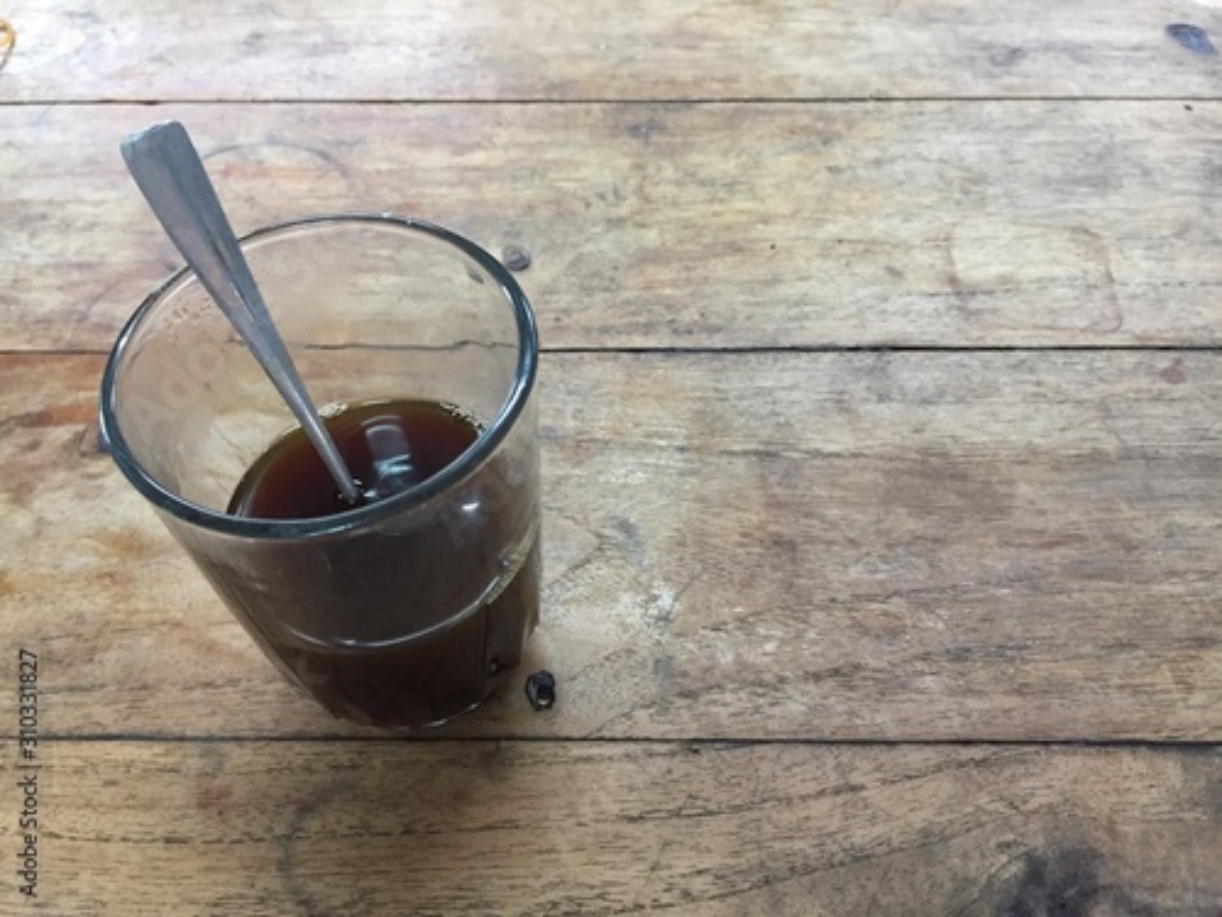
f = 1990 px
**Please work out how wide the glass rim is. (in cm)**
About 7.7 cm

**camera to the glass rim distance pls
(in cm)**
About 34.3 cm

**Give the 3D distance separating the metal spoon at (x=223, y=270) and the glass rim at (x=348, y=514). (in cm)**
About 5.5 cm

